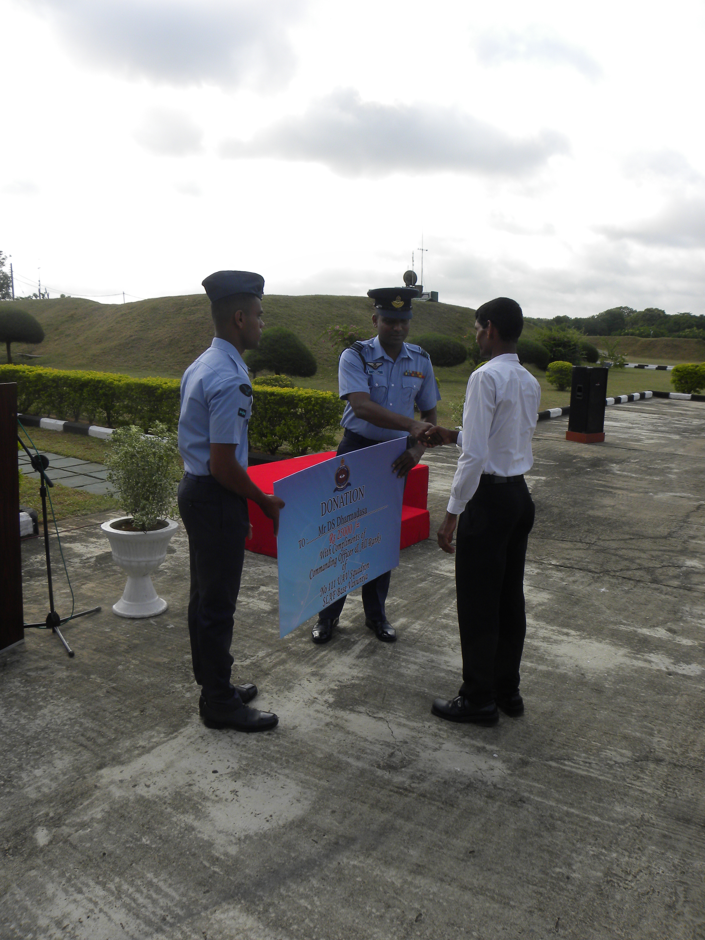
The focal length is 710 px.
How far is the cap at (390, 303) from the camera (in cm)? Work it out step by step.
Opposite edges: (367, 293), (418, 295)
Actual span across the line of sight ≈ 24.2 cm
Apparent span = sqrt((418 - 367)^2 + (295 - 293)^2) = 51 px
Depth = focal length * actual span / apparent span = 710 * 24.2 / 51 = 336.9 cm
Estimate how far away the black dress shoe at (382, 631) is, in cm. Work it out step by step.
Opposite edges: (368, 618), (390, 642)
Actual span across the line of sight ≈ 17.2 cm
Apparent span = sqrt((390 - 368)^2 + (642 - 618)^2) = 33 px
Depth = focal length * actual span / apparent span = 710 * 17.2 / 33 = 370.1 cm
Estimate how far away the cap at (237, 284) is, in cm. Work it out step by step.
Opposite edges: (202, 285), (264, 282)
Actual span across the line of sight ≈ 23.1 cm
Apparent span = sqrt((264 - 202)^2 + (285 - 282)^2) = 62 px
Depth = focal length * actual span / apparent span = 710 * 23.1 / 62 = 264.5 cm
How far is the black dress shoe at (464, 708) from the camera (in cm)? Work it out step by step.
Opposite edges: (432, 704), (498, 714)
Actual span across the line of sight ≈ 27.8 cm
Apparent span = sqrt((498 - 432)^2 + (714 - 704)^2) = 67 px
Depth = focal length * actual span / apparent span = 710 * 27.8 / 67 = 294.6 cm
